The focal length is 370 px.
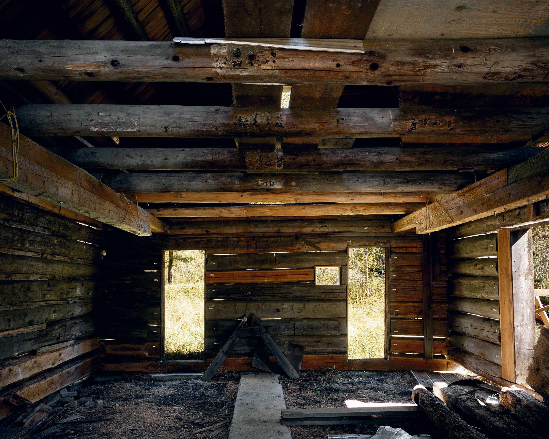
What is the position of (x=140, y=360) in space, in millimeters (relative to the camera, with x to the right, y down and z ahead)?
(-2503, 2637, 6953)

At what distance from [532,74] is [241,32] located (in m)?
1.72

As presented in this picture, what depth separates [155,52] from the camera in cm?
211

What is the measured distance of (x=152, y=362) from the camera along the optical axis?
6.89 metres

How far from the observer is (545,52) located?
2160 millimetres

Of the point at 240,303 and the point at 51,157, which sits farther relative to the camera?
the point at 240,303

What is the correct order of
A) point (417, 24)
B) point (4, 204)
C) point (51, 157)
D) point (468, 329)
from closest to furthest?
point (417, 24), point (51, 157), point (4, 204), point (468, 329)

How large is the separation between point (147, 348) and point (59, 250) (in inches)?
103

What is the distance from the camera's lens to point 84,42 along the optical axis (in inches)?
82.9

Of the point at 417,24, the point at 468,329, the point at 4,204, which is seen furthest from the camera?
the point at 468,329

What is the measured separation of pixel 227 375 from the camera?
6.61m

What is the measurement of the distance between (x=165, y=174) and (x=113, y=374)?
4411 mm

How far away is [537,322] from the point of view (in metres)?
8.64

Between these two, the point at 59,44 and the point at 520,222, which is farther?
the point at 520,222

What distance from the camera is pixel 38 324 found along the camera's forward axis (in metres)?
4.92

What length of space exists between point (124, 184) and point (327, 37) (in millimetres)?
3112

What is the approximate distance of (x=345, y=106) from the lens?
3.69m

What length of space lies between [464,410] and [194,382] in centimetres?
421

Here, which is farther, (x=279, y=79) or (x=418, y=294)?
(x=418, y=294)

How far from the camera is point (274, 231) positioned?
724 cm

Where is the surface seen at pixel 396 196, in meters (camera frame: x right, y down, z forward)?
(1.70, -0.31, 5.17)

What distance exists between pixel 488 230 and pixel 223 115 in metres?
4.49

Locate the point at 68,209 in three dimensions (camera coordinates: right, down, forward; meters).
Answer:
(-3.05, -0.14, 5.51)
